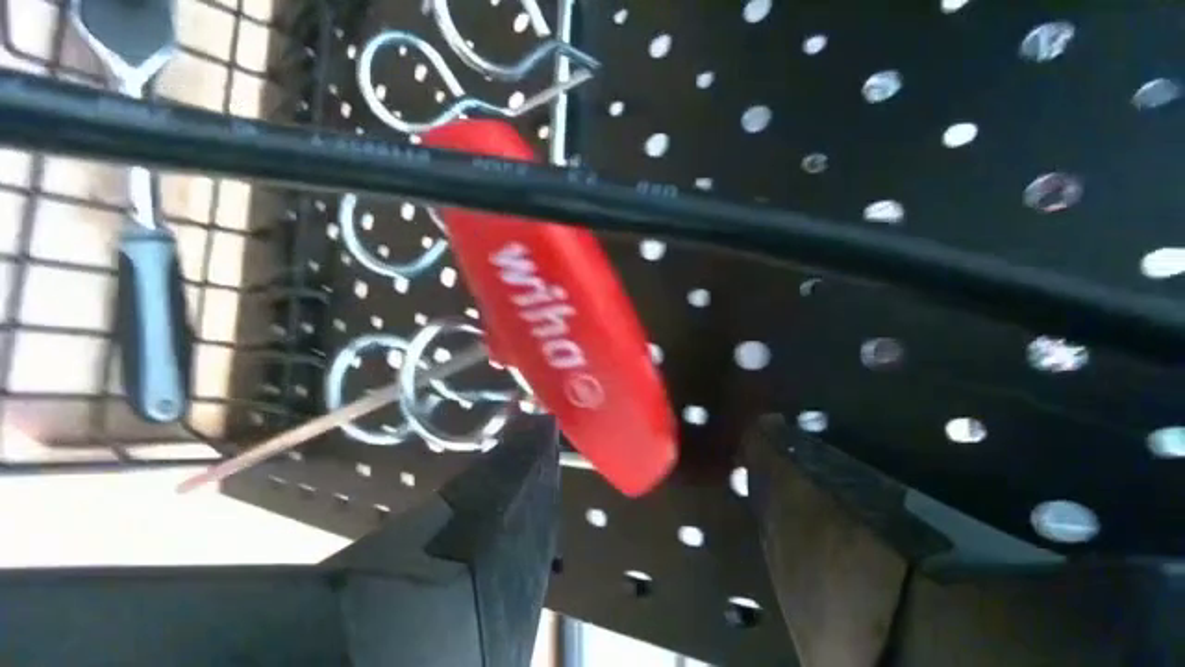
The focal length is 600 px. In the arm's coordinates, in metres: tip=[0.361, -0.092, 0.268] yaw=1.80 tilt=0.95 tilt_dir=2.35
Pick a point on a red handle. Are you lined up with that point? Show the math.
Red handle: pixel (565, 332)
Spot straight below the gripper: (653, 434)
Gap right in the image: about -0.015 m
Gap up in the image: about 0.018 m
Image right, in the arm's axes = (cos(yaw), sin(yaw)) = (cos(1.80), sin(1.80)) = (-0.227, 0.974)
Image up, in the arm's axes = (-sin(yaw), cos(yaw)) = (-0.974, -0.227)
Move = gap right * image right + gap up * image up = -0.015 * (-0.227, 0.974) + 0.018 * (-0.974, -0.227) = (-0.014, -0.019) m
Goal = tip + move = (0.361, -0.092) + (-0.014, -0.019) = (0.347, -0.111) m
Distance to move = sqrt((-0.014)^2 + (-0.019)^2) = 0.024 m
Lined up (within 0.02 m)? 0.024 >= 0.02, so no
